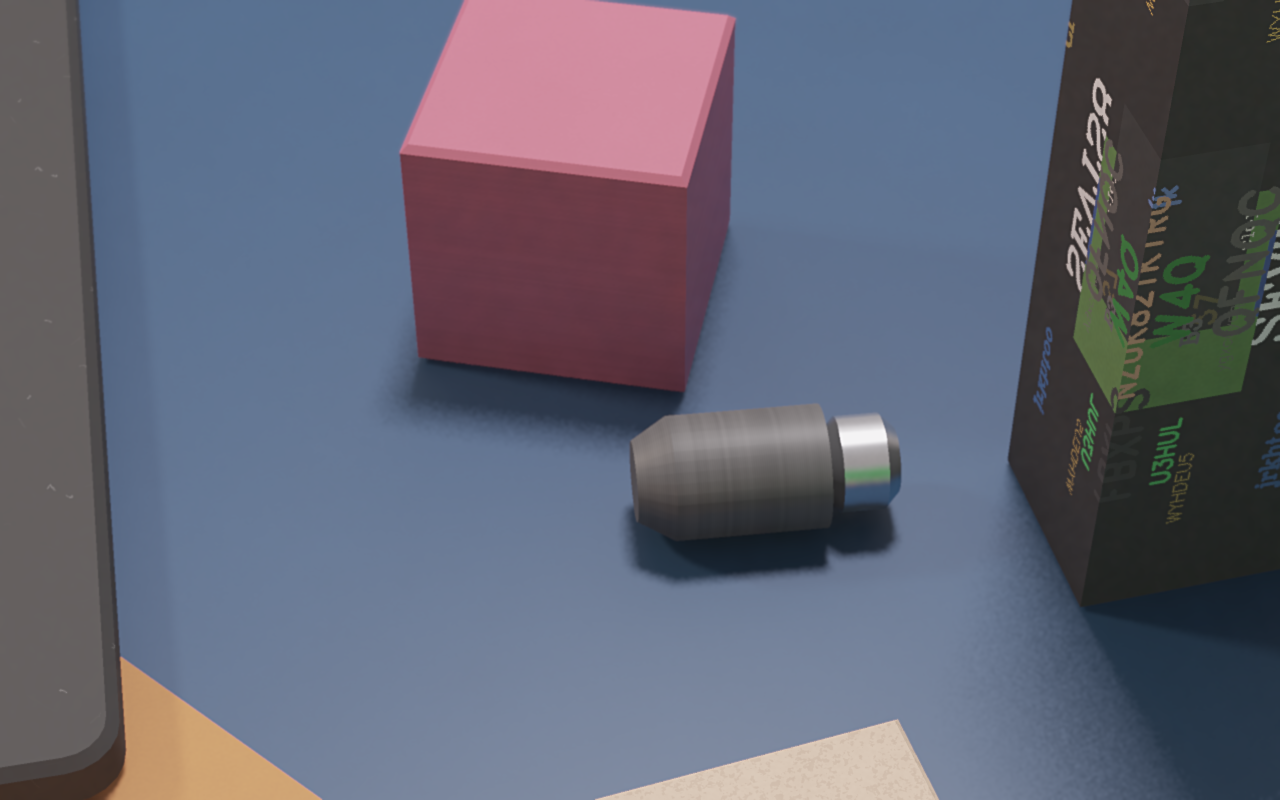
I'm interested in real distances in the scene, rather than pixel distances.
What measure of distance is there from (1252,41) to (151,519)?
227mm

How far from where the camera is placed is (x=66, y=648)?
434mm

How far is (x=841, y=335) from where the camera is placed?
1.675 ft

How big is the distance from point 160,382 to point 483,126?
0.292ft

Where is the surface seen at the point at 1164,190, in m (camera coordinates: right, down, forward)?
(0.083, -0.033, 0.387)

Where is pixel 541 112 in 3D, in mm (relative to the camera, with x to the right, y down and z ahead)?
(-19, -56, 474)

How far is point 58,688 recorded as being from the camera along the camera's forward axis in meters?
0.427

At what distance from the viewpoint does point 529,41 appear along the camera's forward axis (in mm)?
491

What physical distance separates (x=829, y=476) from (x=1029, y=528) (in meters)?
0.044

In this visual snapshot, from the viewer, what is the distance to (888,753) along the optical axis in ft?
1.093

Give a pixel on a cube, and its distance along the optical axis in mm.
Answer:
(571, 188), 465 mm

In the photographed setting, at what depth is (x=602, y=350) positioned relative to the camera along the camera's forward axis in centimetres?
49.3

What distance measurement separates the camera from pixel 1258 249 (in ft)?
1.316

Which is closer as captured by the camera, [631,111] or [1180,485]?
[1180,485]

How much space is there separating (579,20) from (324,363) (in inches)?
3.45

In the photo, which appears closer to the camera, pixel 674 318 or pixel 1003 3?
pixel 674 318

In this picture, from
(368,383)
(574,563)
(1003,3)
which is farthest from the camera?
(1003,3)

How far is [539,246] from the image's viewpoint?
0.477 m
